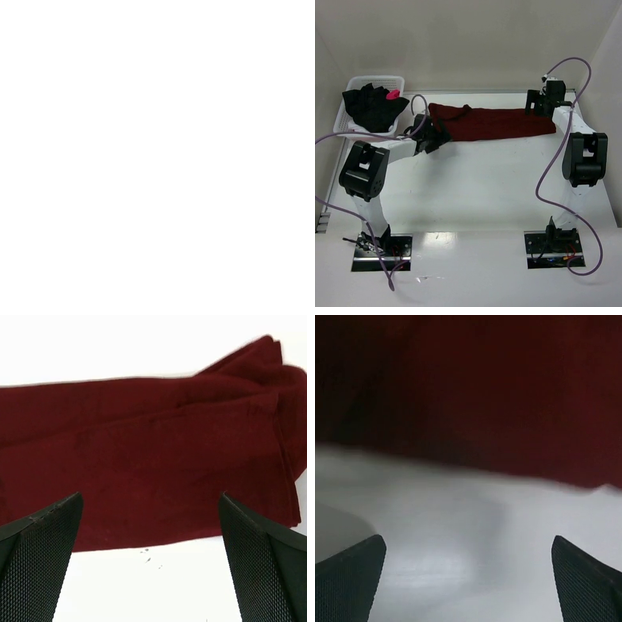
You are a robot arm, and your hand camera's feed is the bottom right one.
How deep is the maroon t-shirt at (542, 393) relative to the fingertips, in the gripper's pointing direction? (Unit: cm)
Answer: Roughly 7.7 cm ahead of the tips.
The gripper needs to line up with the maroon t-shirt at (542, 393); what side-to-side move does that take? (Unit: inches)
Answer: Best guess: 1.6 in right.
